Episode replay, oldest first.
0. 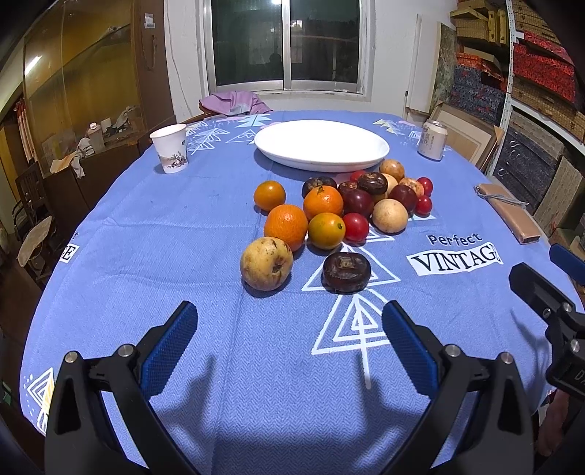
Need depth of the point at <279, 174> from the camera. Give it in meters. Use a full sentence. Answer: The estimated depth of the point at <279, 174> from the camera is 0.352 m.
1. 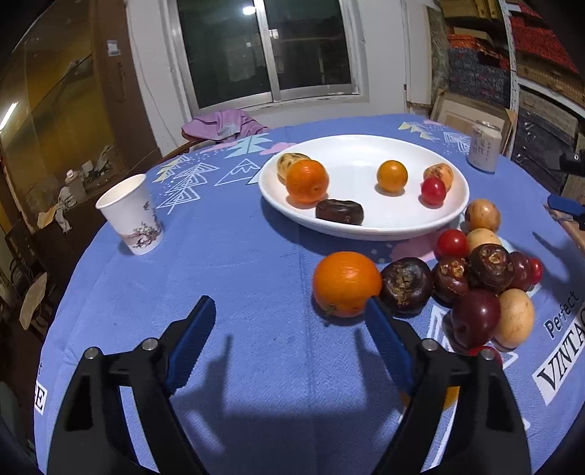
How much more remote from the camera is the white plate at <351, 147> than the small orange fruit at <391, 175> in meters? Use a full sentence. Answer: The difference in camera distance, the white plate at <351, 147> minus the small orange fruit at <391, 175>, is 0.111 m.
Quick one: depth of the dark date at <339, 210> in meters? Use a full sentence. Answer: The camera depth at the dark date at <339, 210> is 0.182 m.
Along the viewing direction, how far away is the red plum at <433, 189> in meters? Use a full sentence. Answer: Measured from the camera, the red plum at <433, 189> is 0.200 m away.
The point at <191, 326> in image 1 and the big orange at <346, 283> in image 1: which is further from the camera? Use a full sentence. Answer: Between the point at <191, 326> in image 1 and the big orange at <346, 283> in image 1, the more distant from the lens is the big orange at <346, 283> in image 1.
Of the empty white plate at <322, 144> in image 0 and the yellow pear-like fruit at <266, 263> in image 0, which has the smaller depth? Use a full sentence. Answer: Of the two, the empty white plate at <322, 144> in image 0 and the yellow pear-like fruit at <266, 263> in image 0, the one nearest the camera is the yellow pear-like fruit.
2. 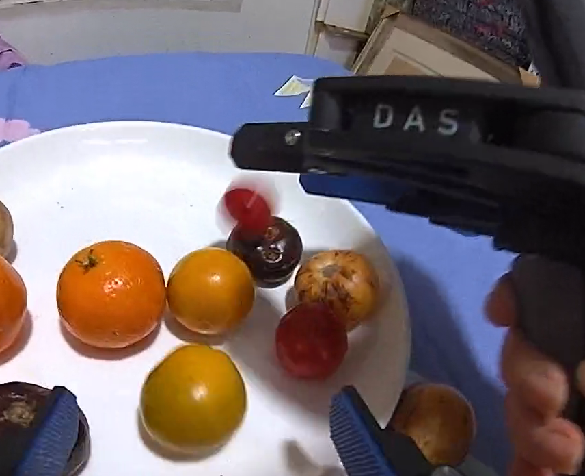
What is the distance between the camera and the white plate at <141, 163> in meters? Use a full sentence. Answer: The white plate at <141, 163> is at a depth of 0.258 m.
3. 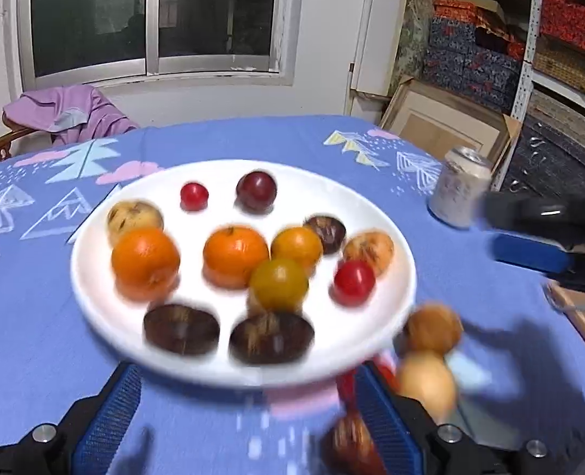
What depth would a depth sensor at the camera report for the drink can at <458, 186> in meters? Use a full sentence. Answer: The drink can at <458, 186> lies at roughly 0.357 m from the camera.
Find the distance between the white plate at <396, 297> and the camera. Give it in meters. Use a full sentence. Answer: The estimated depth of the white plate at <396, 297> from the camera is 0.217 m.
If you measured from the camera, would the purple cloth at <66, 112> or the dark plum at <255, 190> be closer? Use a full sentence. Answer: Of the dark plum at <255, 190> and the purple cloth at <66, 112>, the one nearer the lens is the dark plum.
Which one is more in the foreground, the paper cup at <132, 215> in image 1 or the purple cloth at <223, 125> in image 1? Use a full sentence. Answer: Of the two, the paper cup at <132, 215> in image 1 and the purple cloth at <223, 125> in image 1, the one nearest the camera is the paper cup.
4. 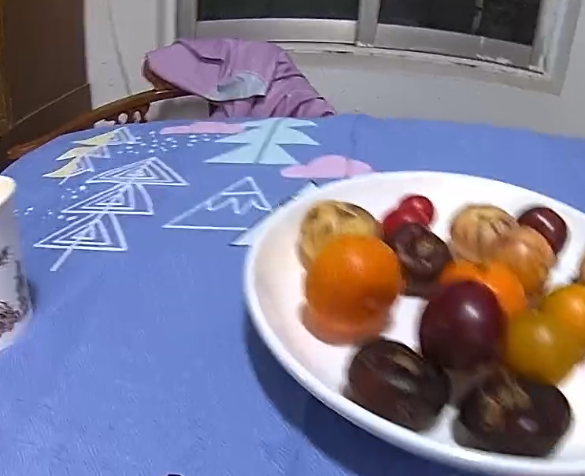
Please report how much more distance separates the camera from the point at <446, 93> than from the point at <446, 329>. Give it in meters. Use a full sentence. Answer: The range offset of the point at <446, 93> beyond the point at <446, 329> is 1.135 m.
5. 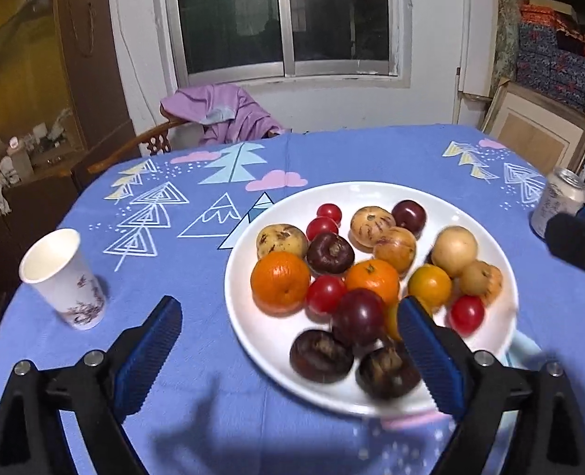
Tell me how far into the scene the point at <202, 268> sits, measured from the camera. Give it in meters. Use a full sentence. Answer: The depth of the point at <202, 268> is 0.285 m.
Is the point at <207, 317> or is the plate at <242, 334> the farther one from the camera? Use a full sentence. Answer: Of the point at <207, 317> and the plate at <242, 334>, the one with the larger depth is the point at <207, 317>.
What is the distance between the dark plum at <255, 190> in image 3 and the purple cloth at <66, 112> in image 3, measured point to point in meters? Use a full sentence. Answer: Going straight from the dark plum at <255, 190> in image 3 to the purple cloth at <66, 112> in image 3 covers 0.874 m.
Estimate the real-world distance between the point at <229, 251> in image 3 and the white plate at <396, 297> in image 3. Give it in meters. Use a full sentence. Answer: Measured point to point, the point at <229, 251> in image 3 and the white plate at <396, 297> in image 3 are 0.115 m apart.
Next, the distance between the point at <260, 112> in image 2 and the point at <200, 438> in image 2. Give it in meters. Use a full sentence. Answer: As the crow flies, the point at <260, 112> in image 2 to the point at <200, 438> in image 2 is 0.346 m.
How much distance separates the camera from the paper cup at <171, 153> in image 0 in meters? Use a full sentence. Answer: Relative to the camera, the paper cup at <171, 153> in image 0 sits at a depth of 0.351 m.
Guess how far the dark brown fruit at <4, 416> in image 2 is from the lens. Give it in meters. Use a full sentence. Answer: The distance from the camera to the dark brown fruit at <4, 416> in image 2 is 0.100 m.
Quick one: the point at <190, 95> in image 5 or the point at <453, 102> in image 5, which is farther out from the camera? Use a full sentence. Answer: In terms of distance to the camera, between the point at <453, 102> in image 5 and the point at <190, 95> in image 5 the larger belongs to the point at <453, 102> in image 5.
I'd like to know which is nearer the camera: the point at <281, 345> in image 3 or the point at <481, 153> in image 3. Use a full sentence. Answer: Out of the point at <281, 345> in image 3 and the point at <481, 153> in image 3, closest to the camera is the point at <281, 345> in image 3.
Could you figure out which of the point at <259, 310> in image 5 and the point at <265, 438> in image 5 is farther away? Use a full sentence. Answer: Seen from the camera, of the point at <259, 310> in image 5 and the point at <265, 438> in image 5 the further one is the point at <259, 310> in image 5.
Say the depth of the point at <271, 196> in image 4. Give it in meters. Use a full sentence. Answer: The depth of the point at <271, 196> in image 4 is 0.391 m.
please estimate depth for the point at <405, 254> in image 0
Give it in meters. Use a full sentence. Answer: Along the camera's viewing axis, the point at <405, 254> in image 0 is 0.224 m out.
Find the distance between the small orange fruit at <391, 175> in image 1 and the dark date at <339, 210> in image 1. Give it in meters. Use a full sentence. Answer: As the crow flies, the small orange fruit at <391, 175> in image 1 to the dark date at <339, 210> in image 1 is 0.093 m.
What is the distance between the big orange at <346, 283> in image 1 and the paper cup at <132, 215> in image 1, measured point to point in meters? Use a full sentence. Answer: The direct distance between the big orange at <346, 283> in image 1 and the paper cup at <132, 215> in image 1 works out to 0.231 m.
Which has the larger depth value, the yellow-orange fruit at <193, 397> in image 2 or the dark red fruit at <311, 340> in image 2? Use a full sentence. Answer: Between the yellow-orange fruit at <193, 397> in image 2 and the dark red fruit at <311, 340> in image 2, the more distant from the lens is the dark red fruit.
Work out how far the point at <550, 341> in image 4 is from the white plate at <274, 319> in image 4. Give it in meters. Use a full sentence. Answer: A straight line from the point at <550, 341> in image 4 to the white plate at <274, 319> in image 4 would be 0.120 m long.
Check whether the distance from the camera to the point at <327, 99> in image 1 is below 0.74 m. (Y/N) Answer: N
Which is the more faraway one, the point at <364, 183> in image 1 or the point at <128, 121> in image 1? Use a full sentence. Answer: As for the point at <364, 183> in image 1 and the point at <128, 121> in image 1, the farther away is the point at <128, 121> in image 1.
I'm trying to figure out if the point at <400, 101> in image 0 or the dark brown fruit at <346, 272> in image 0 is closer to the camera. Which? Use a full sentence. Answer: Of the point at <400, 101> in image 0 and the dark brown fruit at <346, 272> in image 0, the one in front from the camera's view is the dark brown fruit at <346, 272> in image 0.
